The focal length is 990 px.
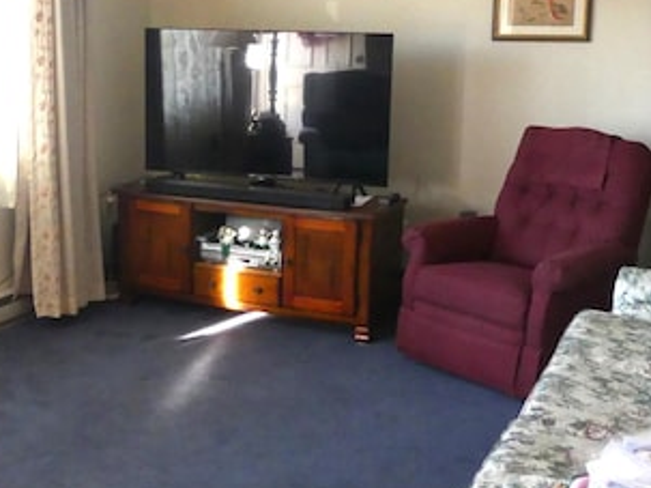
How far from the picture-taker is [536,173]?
4616mm

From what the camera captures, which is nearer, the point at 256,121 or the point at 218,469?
the point at 218,469

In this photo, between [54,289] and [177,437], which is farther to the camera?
[54,289]

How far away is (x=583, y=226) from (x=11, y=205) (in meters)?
2.65

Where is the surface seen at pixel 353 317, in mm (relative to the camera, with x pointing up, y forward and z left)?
(-344, 4711, -127)

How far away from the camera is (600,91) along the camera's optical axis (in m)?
4.88

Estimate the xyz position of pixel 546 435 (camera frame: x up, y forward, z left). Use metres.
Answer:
(-0.51, 2.71, -0.59)

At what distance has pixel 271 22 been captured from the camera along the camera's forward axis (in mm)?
5395

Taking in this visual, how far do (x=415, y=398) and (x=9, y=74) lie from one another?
2.37 metres

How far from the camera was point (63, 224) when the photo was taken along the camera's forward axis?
474cm

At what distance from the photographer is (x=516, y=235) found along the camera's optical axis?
4595mm

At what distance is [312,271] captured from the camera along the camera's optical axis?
4.75m

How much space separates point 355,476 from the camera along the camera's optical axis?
332 centimetres

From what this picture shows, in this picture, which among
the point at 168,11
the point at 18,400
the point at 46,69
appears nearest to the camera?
the point at 18,400

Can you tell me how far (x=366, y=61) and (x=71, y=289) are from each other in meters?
1.81

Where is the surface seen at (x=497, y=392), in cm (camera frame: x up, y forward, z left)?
(-60, 413, -70)

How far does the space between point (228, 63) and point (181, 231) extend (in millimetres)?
878

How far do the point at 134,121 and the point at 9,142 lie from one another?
1059 millimetres

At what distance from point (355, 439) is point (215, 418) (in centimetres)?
53

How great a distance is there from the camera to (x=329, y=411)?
3.85 meters

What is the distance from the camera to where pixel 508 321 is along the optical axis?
4.04 m

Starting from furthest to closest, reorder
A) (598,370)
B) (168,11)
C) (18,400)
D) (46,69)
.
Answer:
(168,11), (46,69), (18,400), (598,370)

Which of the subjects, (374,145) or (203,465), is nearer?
(203,465)
